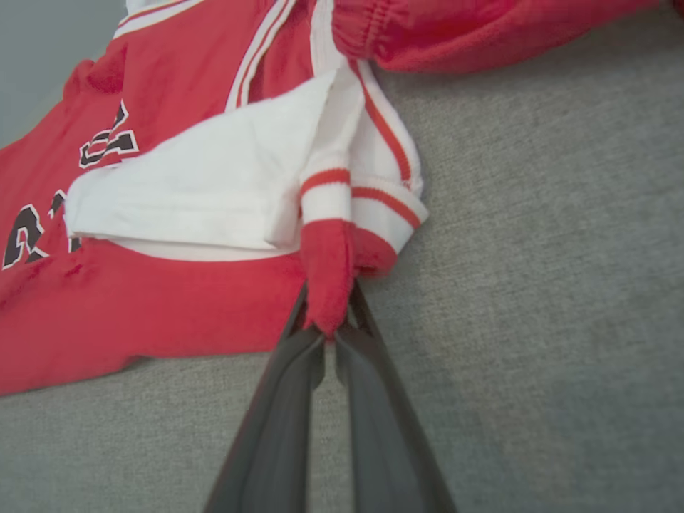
Q: Estimate the distance between the camera and the surface at [599, 93]. Measure in cm. Round it. Say it as you would aloud.
A: Ten centimetres.
Q: Check whether the distance from the camera to the surface at [201, 22] is below 8.1 centimetres.
A: No.
Q: How much farther off is the surface at [176, 149] than the surface at [633, 216]? Measure in cm. Round it. Say it as you would aloud.
A: Four centimetres.
